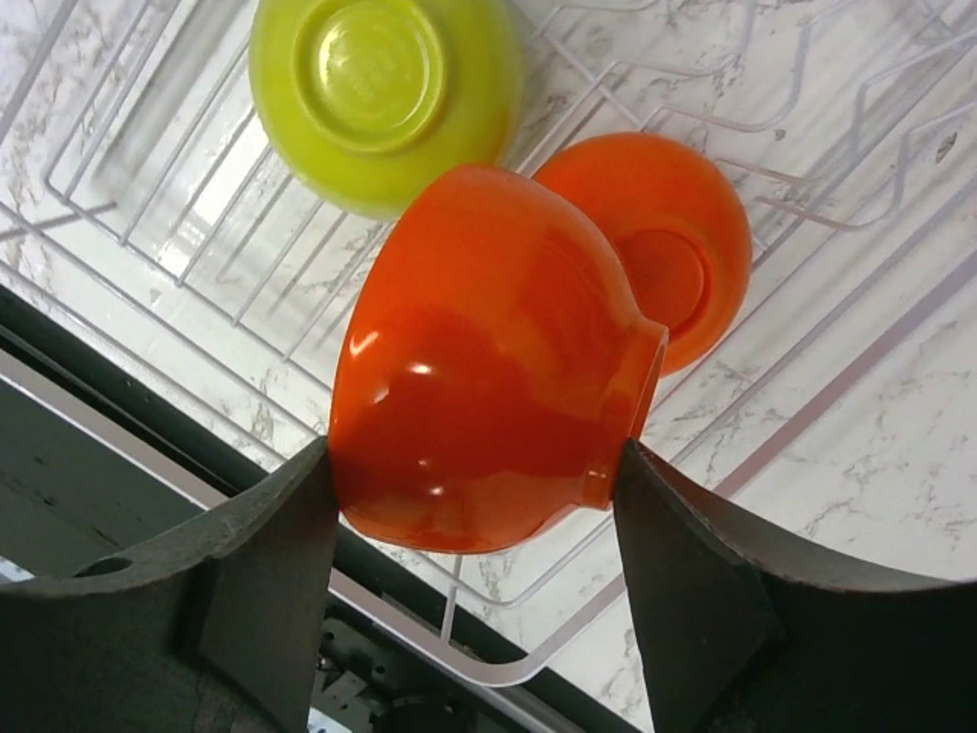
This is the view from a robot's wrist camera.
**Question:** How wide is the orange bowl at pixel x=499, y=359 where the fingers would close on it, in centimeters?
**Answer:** 7.1 centimeters

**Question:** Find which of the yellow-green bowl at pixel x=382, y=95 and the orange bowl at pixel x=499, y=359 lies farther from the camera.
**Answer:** The yellow-green bowl

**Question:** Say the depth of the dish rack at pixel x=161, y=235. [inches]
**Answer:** 11.7 inches

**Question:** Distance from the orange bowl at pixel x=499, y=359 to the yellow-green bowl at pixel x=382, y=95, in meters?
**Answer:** 0.122 meters

